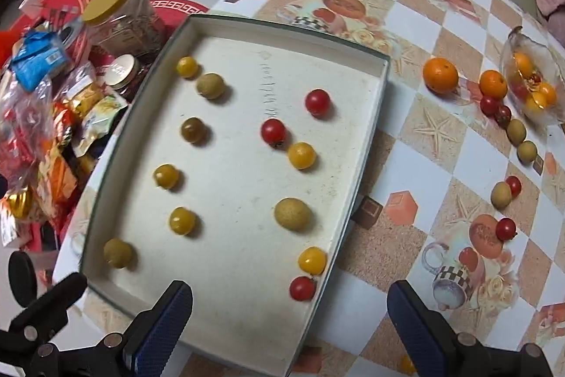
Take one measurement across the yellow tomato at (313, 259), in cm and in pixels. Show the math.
True size ≈ 2.1 cm
Endpoints: (307, 272), (319, 248)
Apparent size = √((319 - 307)² + (272 - 248)²) = 27 px
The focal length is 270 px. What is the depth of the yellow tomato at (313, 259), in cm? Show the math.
Distance from the camera = focal length × true size / apparent size = 270 × 2.1 / 27 = 21.0 cm
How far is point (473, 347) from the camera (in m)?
0.06
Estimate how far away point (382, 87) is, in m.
0.20
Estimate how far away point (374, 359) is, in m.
0.21
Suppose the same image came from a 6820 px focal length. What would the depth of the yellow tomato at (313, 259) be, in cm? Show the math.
Distance from the camera = focal length × true size / apparent size = 6820 × 2.1 / 27 = 530.4 cm
